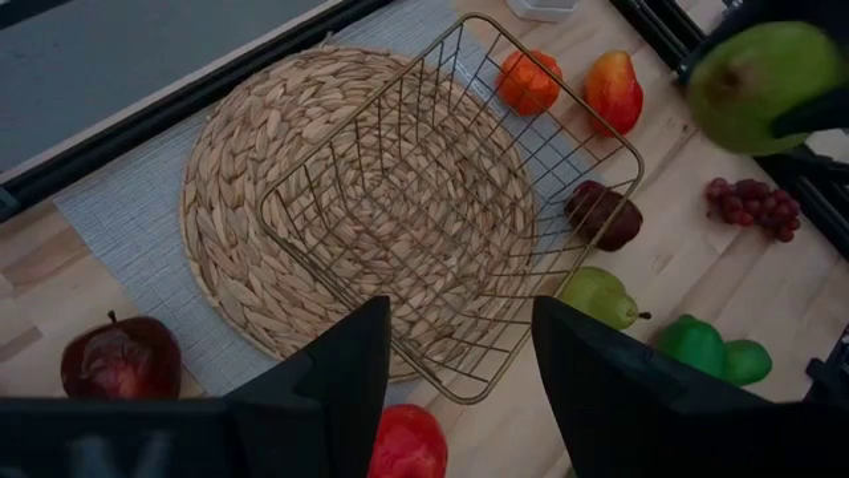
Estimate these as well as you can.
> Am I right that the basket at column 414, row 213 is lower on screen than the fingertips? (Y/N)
N.
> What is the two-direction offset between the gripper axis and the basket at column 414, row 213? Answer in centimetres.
In the gripper's own frame, pointing the fingers straight at the basket at column 414, row 213 calls for a shift of 2.5 cm to the left and 7.4 cm down.
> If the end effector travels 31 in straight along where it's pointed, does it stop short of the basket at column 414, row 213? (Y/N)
N.
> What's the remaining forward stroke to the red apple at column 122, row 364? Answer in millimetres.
It's 170 mm.
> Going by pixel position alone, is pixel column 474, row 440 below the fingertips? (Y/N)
Y.
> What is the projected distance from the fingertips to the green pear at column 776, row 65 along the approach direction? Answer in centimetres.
14.2 cm forward.
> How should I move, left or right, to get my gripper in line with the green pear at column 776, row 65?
Right!
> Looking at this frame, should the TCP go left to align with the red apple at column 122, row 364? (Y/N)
Y.
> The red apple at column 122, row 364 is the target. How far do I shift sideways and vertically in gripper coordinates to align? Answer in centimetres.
The gripper should go 23.8 cm to the left and 13.8 cm down.
